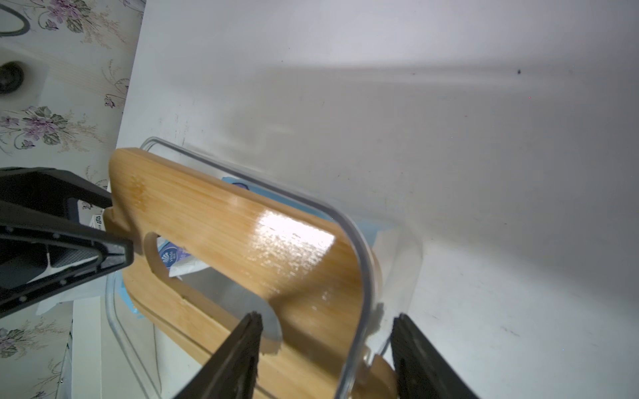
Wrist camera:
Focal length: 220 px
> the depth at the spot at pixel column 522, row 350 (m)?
0.123 metres
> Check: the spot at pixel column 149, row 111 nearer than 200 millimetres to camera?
No
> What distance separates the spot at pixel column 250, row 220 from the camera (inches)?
4.0 inches
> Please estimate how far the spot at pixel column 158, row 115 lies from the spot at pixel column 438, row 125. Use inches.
18.0 inches
